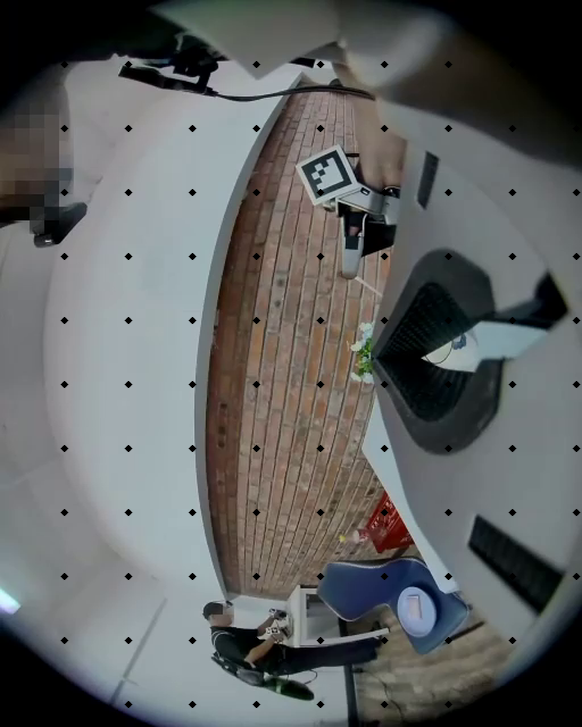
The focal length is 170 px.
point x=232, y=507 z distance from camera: 75.5 cm
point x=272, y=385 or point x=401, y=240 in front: Point x=401, y=240
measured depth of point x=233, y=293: 64.0 cm
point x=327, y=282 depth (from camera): 62.3 cm
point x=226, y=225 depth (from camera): 51.8 cm
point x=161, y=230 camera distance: 48.9 cm
